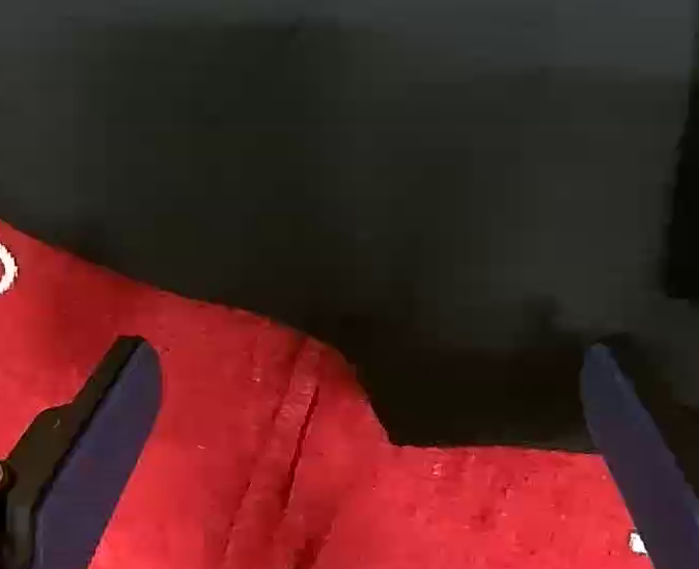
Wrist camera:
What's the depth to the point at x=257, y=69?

approximately 16.0 cm

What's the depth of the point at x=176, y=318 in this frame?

approximately 19.3 cm

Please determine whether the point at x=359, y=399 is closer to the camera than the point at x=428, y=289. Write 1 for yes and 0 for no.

0

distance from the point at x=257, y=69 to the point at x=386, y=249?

approximately 5.8 cm

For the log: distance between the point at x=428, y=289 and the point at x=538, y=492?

approximately 6.7 cm

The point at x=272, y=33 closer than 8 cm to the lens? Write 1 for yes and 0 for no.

0

